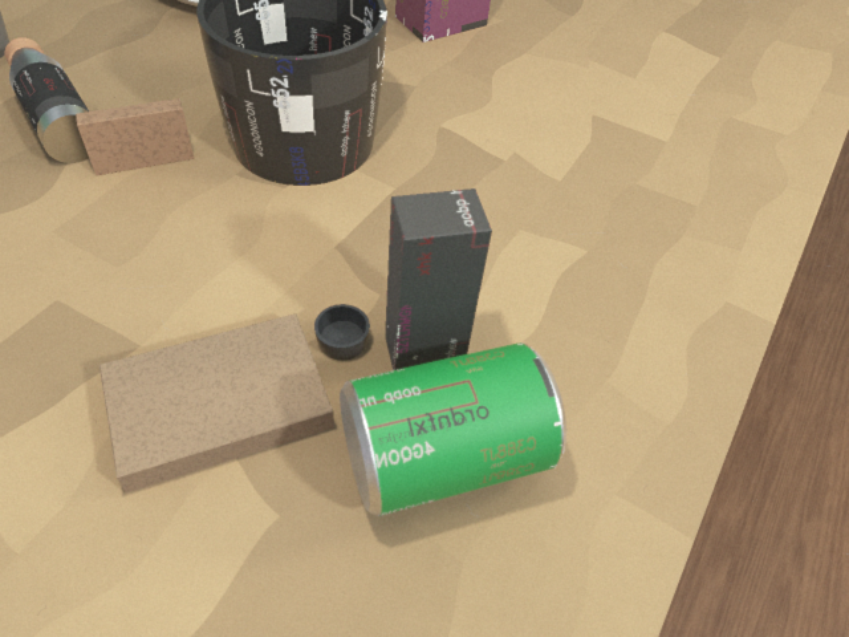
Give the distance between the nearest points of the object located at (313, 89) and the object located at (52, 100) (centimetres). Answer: 9.5 centimeters.
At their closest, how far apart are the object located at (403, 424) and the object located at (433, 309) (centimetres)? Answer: 2.1 centimeters.
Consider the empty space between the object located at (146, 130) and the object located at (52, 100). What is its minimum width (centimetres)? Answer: 0.9 centimeters.
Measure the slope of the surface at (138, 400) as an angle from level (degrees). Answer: 0°.
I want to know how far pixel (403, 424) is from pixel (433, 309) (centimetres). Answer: 8.2 centimeters.
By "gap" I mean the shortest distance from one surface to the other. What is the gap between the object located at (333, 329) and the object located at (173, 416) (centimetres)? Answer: 0.7 centimeters.
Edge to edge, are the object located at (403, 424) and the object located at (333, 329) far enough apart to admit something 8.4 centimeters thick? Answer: No.
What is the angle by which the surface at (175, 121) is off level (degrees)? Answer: 90°.
